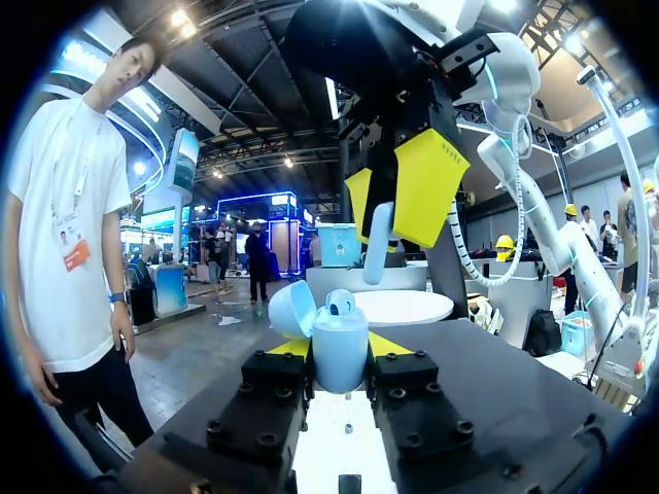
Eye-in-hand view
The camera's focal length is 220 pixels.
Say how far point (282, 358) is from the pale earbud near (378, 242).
About 6.1 centimeters apart.
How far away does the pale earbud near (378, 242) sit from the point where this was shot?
Roughly 7.9 centimeters from the viewpoint.
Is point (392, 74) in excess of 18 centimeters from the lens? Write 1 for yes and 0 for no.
0
